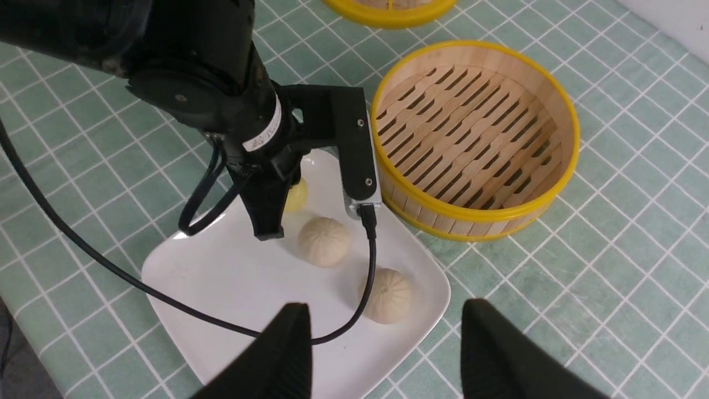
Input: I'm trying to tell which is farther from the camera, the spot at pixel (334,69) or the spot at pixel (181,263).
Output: the spot at pixel (334,69)
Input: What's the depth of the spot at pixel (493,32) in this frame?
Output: 683 mm
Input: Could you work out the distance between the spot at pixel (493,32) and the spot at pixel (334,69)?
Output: 225 mm
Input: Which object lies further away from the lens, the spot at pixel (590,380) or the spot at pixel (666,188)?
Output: the spot at pixel (666,188)
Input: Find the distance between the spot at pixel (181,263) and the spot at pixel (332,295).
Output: 158 mm
